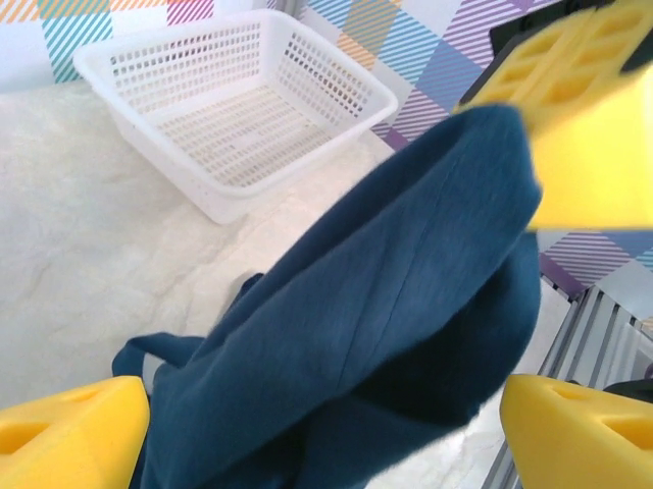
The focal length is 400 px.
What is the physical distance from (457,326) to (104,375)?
347 millimetres

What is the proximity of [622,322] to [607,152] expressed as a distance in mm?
690

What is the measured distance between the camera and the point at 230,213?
452 mm

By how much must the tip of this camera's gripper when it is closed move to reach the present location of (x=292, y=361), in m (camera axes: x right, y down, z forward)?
(-0.007, -0.008, 0.001)

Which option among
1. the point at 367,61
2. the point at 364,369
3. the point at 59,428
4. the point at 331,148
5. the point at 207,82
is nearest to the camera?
the point at 59,428

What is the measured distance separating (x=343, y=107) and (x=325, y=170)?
116 millimetres

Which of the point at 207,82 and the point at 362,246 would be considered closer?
the point at 362,246

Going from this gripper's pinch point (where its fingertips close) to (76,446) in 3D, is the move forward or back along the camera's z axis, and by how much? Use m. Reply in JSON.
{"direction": "back", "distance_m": 0.025}

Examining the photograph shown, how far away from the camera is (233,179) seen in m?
0.527

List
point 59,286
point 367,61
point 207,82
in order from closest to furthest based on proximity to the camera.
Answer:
1. point 59,286
2. point 207,82
3. point 367,61

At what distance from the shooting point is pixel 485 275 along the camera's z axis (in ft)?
0.280

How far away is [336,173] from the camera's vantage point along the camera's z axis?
603 mm

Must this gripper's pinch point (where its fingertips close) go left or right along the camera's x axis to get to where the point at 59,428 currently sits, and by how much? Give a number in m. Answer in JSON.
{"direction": "left", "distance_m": 0.045}

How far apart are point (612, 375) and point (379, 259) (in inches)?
24.46

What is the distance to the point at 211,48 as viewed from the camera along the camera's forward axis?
1.828ft

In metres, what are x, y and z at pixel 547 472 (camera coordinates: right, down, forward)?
(0.044, 0.044, 0.076)

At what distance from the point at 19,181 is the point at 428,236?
49.6 cm

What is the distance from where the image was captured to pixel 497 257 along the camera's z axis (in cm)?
8.4

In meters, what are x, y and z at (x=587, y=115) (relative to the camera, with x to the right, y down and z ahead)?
(0.051, -0.025, 0.077)

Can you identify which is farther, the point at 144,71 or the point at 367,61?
the point at 367,61

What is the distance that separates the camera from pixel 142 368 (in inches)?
12.70

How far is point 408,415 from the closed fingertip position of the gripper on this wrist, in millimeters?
26

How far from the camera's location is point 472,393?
0.330 feet

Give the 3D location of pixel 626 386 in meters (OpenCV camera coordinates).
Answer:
(0.291, 0.134, 0.377)

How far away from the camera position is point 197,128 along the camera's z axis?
0.558m

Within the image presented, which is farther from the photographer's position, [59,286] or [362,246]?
[59,286]

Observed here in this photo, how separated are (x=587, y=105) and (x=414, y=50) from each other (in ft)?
2.170
